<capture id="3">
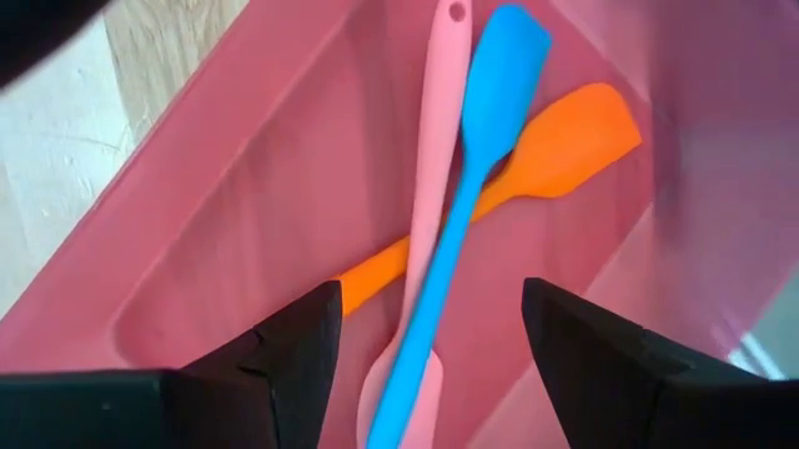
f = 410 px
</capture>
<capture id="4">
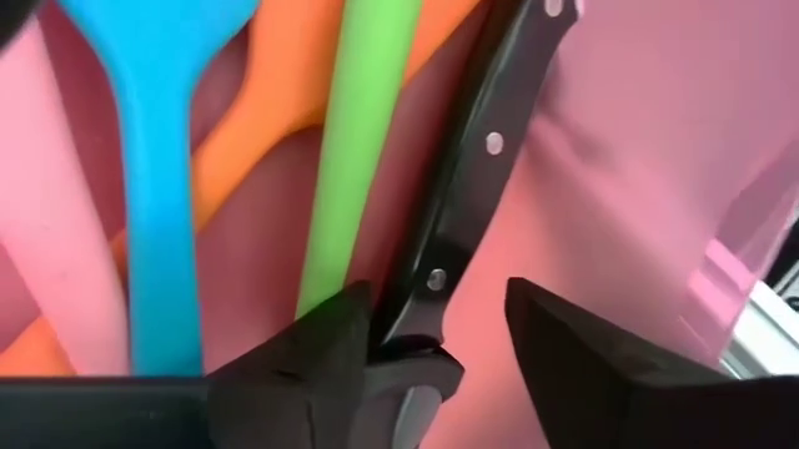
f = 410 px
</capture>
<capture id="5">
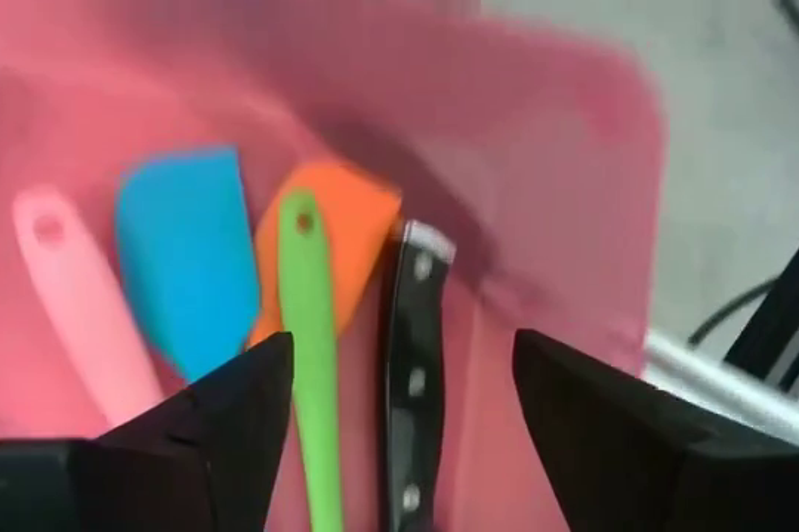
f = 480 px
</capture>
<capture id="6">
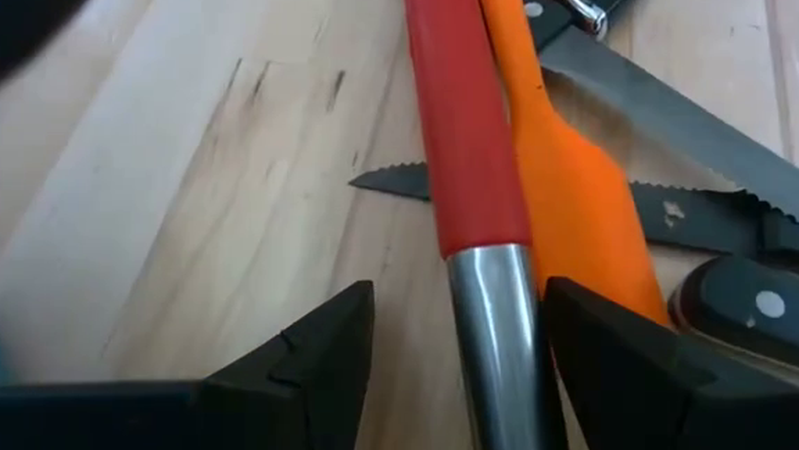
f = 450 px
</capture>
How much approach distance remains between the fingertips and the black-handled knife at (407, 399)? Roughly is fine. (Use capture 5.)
4 centimeters
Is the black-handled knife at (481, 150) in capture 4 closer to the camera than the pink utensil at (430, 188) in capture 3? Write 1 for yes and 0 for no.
1
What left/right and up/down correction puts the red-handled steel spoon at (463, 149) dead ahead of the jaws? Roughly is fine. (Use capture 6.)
Left 0 centimeters; up 4 centimeters
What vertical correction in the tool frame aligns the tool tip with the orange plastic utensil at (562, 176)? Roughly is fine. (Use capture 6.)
Up 3 centimeters
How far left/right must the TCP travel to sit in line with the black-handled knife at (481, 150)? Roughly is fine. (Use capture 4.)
Right 1 centimeter
